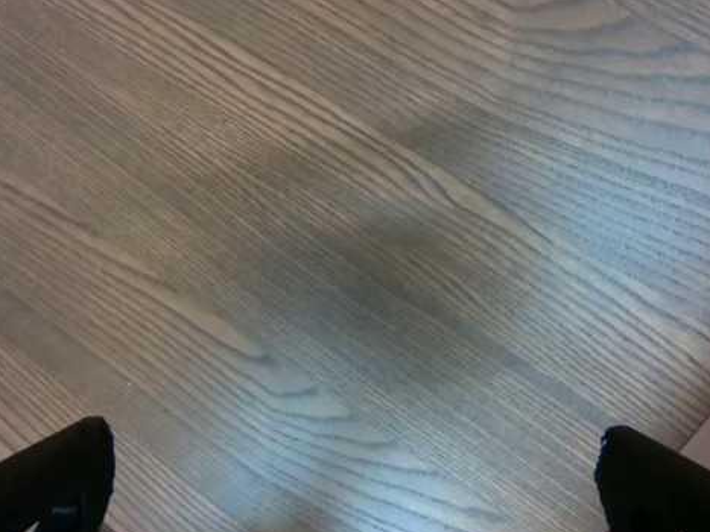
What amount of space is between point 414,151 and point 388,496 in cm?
22.4

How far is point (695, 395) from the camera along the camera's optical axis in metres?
0.28

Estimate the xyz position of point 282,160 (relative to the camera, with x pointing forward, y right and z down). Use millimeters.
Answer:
(321, -47, -68)

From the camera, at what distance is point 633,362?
0.28 metres

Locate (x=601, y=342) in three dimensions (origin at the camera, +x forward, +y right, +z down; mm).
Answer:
(286, 144, 45)

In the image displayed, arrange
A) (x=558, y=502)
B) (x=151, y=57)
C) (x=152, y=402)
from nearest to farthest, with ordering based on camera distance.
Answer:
(x=558, y=502)
(x=151, y=57)
(x=152, y=402)

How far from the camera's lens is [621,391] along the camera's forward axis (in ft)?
0.94

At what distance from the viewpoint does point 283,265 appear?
0.33 m

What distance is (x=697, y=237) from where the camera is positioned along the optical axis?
269 mm

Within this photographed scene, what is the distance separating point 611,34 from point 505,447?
24.9 centimetres

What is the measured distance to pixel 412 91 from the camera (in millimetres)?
298

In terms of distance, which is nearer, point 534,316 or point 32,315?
point 534,316

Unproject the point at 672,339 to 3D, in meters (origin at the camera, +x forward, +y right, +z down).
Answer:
(0.277, 0.181, 0.042)

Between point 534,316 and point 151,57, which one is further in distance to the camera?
point 151,57

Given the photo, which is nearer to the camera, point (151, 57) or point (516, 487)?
point (516, 487)

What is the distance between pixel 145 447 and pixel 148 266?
0.14m

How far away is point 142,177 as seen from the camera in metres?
0.34

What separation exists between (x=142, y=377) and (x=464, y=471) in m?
0.23

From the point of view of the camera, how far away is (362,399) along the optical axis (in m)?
0.32

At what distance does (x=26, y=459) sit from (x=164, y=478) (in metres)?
0.33

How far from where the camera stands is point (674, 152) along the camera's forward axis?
26.9cm

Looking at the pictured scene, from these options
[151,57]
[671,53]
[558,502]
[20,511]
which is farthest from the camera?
[151,57]

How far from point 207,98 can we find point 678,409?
348 millimetres
